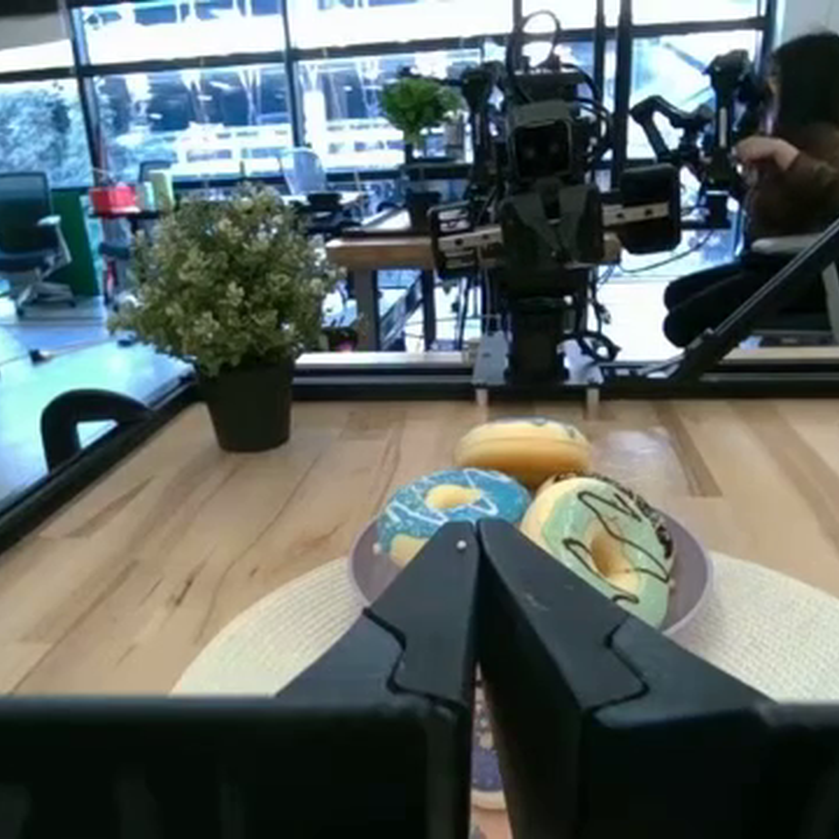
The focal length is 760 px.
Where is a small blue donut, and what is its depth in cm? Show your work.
Position in the image: (460, 492)
Edges: (378, 533), (518, 482)
Span in pixels = sqrt((518 - 378)^2 + (533 - 482)^2) = 149 px
True span ≈ 8.1 cm
Depth = focal length * true span / span in pixels = 760 * 8.1 / 149 = 41.3 cm
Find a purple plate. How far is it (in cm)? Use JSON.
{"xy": [371, 569], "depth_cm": 41.6}
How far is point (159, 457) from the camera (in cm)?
65.5
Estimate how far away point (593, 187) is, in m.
0.541
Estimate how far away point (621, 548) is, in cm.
35.2
